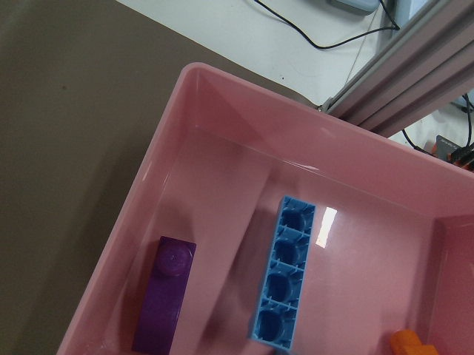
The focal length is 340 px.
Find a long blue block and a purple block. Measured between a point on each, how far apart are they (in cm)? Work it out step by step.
Long blue block: at (282, 281), depth ≈ 30.3 cm
Purple block: at (165, 291), depth ≈ 27.7 cm
Difference in the image plane ≈ 9.7 cm
Depth difference = 30.3 - 27.7 = 2.6 cm
Distance = sqrt(difference in the image plane^2 + depth difference^2) = sqrt(9.7^2 + 2.6^2) = 10.0 cm
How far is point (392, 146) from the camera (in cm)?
28.1
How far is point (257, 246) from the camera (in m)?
0.337
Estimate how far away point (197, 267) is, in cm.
32.3
